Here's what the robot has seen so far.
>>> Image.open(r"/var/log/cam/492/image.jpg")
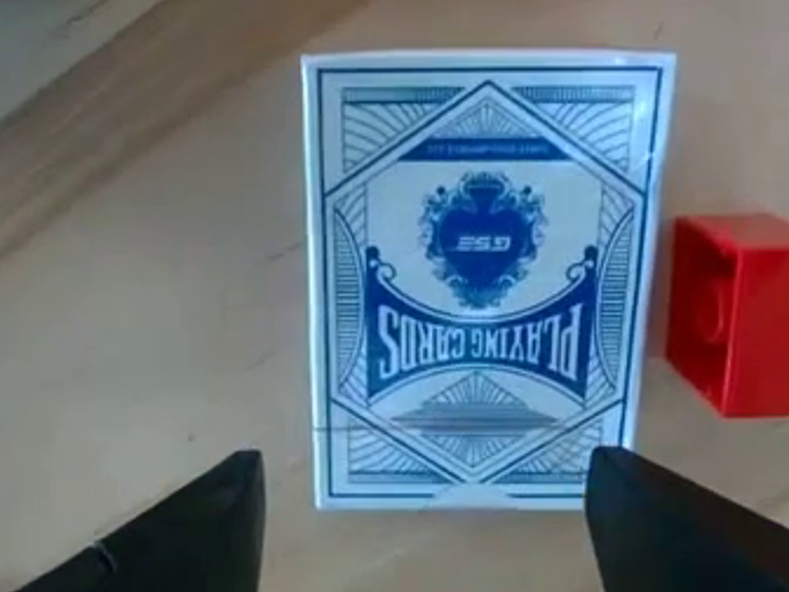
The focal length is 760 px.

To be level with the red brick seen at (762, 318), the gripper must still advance 3.0 cm.
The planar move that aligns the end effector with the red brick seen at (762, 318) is 6.0 cm to the right and 1.5 cm up.
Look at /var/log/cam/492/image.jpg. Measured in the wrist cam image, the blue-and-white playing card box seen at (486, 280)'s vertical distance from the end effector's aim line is 1.8 cm up.
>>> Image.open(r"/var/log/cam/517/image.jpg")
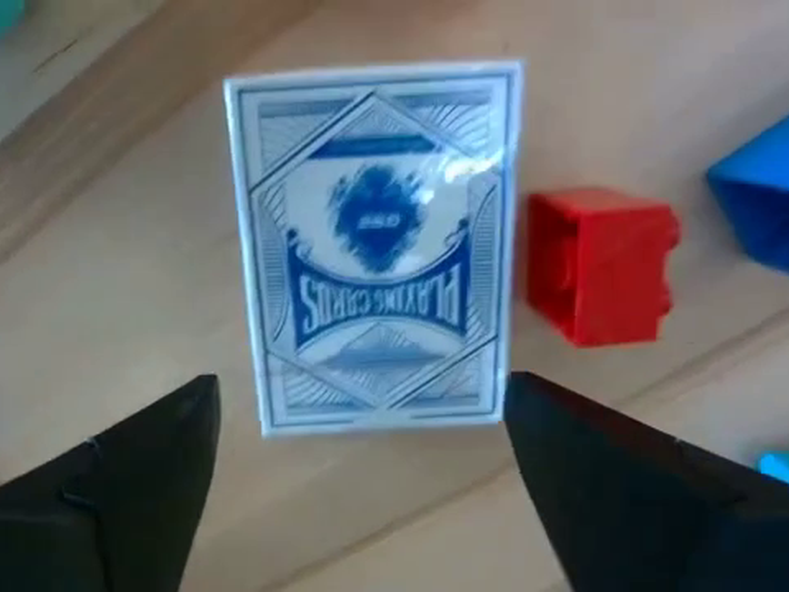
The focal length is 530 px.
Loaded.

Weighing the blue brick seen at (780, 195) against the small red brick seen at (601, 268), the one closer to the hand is the small red brick.
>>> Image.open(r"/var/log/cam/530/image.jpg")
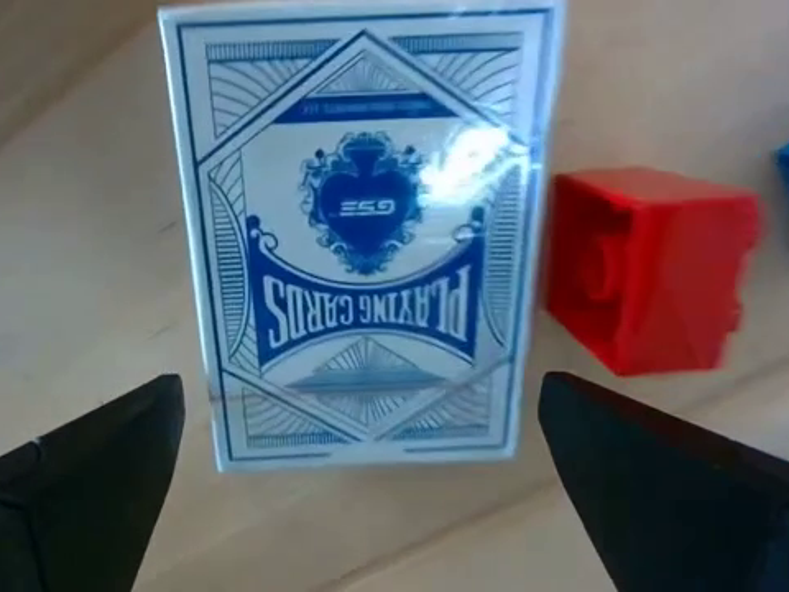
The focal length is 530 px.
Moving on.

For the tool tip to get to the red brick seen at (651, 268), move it 4.6 cm to the right, 3.0 cm up and 1.2 cm back.
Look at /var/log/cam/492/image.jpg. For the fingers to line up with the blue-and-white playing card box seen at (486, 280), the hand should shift 1.3 cm to the right.
